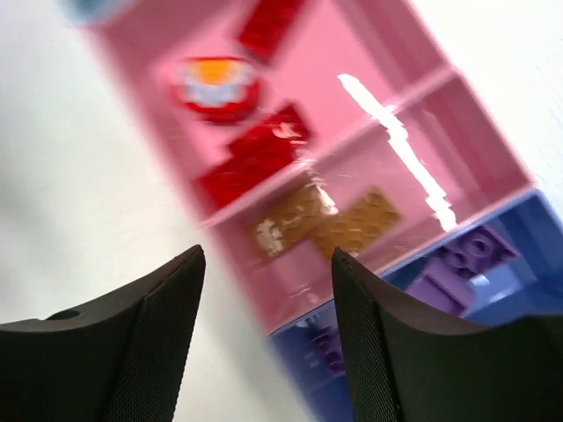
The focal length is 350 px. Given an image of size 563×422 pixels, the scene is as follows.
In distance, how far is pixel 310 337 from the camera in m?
0.25

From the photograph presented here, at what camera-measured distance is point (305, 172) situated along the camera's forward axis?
0.21 metres

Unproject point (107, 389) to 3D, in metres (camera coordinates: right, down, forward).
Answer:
(-0.035, 0.035, 0.068)

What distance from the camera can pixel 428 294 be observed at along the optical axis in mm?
199

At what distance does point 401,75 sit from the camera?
0.24 metres

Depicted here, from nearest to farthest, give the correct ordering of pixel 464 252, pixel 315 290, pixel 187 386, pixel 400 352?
pixel 400 352
pixel 464 252
pixel 315 290
pixel 187 386

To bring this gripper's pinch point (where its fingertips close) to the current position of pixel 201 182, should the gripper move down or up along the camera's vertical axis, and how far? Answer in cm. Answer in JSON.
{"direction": "up", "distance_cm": 3.9}

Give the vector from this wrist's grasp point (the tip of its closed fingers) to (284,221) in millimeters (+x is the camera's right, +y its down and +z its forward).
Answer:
(8, -12, 108)

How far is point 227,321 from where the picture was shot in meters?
0.28

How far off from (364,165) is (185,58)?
167 mm

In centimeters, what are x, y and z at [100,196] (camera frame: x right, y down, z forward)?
(-15.8, -1.7, 29.8)

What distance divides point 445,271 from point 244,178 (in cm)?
13.5

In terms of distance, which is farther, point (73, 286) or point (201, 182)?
point (73, 286)

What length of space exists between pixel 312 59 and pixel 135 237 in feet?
0.67

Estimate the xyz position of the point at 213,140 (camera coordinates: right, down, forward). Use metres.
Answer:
(-0.054, -0.060, 0.272)

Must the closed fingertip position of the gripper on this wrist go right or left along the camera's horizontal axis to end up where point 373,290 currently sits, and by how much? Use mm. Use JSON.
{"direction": "right", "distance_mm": 32}

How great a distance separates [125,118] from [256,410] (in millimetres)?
267

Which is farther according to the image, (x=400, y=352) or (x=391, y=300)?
(x=391, y=300)

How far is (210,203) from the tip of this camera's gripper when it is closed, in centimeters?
9.1

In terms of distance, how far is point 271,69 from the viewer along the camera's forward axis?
0.26 metres

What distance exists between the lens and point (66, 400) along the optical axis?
59 mm

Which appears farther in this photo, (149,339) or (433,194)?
(433,194)

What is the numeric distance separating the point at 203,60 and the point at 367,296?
21.1cm

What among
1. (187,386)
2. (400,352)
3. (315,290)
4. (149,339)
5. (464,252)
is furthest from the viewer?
(187,386)

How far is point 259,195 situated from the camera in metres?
0.20

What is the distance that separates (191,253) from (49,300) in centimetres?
26.1

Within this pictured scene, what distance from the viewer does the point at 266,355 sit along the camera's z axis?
278mm
